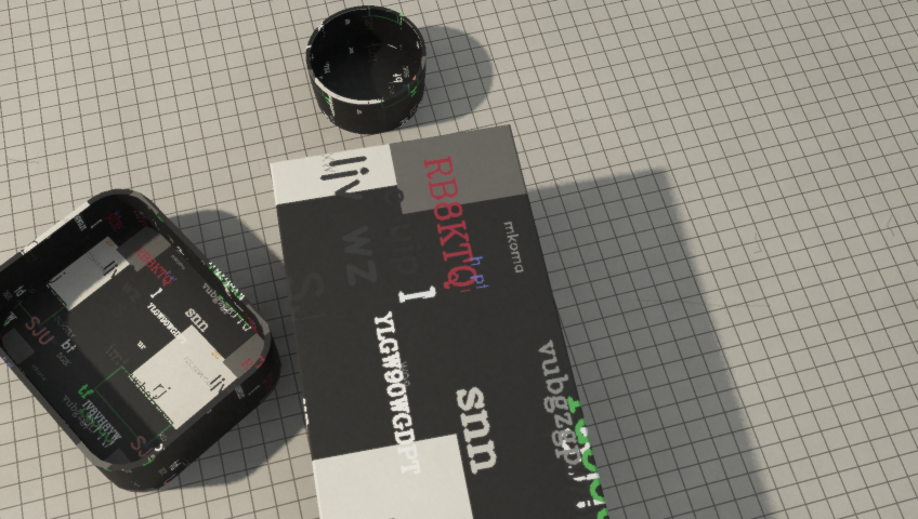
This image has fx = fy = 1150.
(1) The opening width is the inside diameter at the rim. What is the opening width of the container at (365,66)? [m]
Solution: 0.046
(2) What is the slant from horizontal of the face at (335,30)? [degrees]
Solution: 87
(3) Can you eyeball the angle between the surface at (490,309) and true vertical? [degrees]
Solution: 90
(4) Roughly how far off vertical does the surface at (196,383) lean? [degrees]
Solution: 90
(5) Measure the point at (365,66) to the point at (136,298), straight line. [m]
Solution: 0.140
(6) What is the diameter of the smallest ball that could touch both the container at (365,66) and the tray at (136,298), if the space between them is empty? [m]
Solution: 0.082
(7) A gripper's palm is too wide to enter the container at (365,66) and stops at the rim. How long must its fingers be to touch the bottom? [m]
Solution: 0.022
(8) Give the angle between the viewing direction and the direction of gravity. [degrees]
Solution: 26
